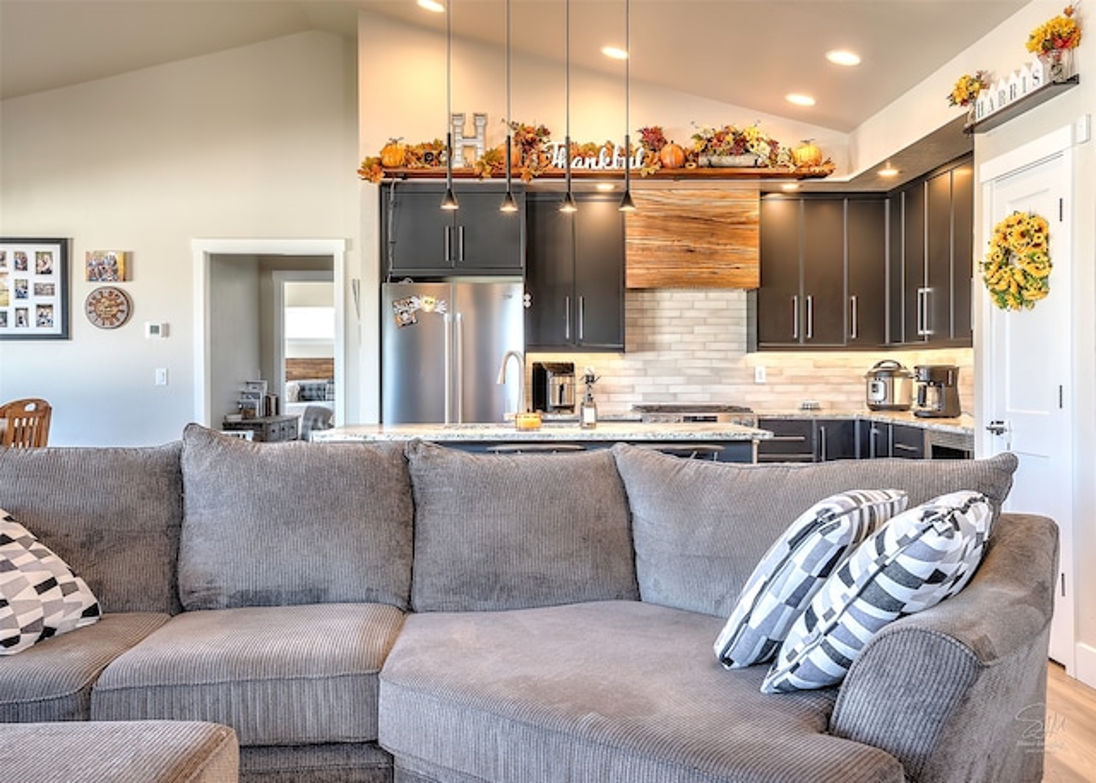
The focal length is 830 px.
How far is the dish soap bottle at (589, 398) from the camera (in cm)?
392.0
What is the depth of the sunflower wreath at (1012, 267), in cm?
335.4
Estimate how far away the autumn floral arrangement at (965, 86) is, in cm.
375.5
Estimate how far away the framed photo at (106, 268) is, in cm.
587.5
